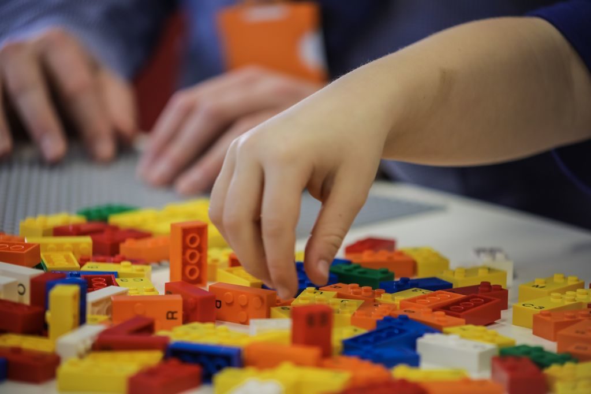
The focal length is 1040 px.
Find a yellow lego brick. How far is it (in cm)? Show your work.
Pixel: (95, 375)
Edges: (56, 376), (141, 368)
Apparent span = √((141 - 56)² + (376 - 368)²) = 85 px
True span ≈ 3.1 cm
Depth = focal length · true span / apparent span = 1040 · 3.1 / 85 = 37.9 cm
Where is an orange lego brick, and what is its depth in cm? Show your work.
Pixel: (280, 355)
Edges: (242, 354), (321, 355)
Apparent span = √((321 - 242)² + (355 - 354)²) = 79 px
True span ≈ 3.0 cm
Depth = focal length · true span / apparent span = 1040 · 3.0 / 79 = 39.5 cm
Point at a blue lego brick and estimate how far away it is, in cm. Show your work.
Pixel: (386, 355)
Edges: (343, 352), (419, 359)
Apparent span = √((419 - 343)² + (359 - 352)²) = 76 px
True span ≈ 3.0 cm
Depth = focal length · true span / apparent span = 1040 · 3.0 / 76 = 41.1 cm
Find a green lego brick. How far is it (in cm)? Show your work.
Pixel: (538, 355)
Edges: (500, 349), (576, 361)
Apparent span = √((576 - 500)² + (361 - 349)²) = 77 px
True span ≈ 3.0 cm
Depth = focal length · true span / apparent span = 1040 · 3.0 / 77 = 40.5 cm
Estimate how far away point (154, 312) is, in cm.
43.6
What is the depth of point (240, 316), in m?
0.457
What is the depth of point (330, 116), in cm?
43.9
